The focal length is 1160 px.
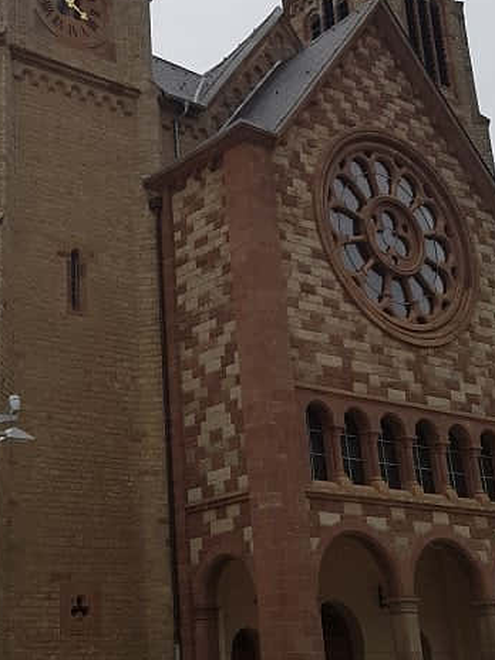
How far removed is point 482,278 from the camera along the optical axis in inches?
1319

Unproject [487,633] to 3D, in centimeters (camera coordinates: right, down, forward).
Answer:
(567, 717, 2807)

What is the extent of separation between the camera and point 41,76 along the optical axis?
29227 millimetres

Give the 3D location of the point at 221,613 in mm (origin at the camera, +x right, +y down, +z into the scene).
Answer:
(-609, 6472, 26950)

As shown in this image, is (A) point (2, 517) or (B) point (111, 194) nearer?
(A) point (2, 517)

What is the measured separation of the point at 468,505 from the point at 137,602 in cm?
848

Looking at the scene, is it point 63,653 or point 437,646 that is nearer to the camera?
point 63,653

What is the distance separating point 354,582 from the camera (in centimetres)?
2920

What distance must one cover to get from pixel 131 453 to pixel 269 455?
415 centimetres

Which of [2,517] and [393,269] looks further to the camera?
[393,269]

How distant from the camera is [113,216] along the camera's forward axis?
2933 cm

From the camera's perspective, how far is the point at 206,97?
3405 cm

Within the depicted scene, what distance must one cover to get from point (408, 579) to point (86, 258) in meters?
10.7

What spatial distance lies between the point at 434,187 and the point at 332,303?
758 cm

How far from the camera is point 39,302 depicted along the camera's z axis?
88.3 ft

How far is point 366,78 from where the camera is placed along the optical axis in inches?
1286

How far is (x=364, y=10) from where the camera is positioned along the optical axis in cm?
3345

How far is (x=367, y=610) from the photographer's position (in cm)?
2933

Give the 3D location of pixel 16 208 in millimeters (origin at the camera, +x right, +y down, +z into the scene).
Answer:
(-5515, -2904, 27452)

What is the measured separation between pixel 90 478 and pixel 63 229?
615 centimetres

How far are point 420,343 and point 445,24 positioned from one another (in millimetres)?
19162
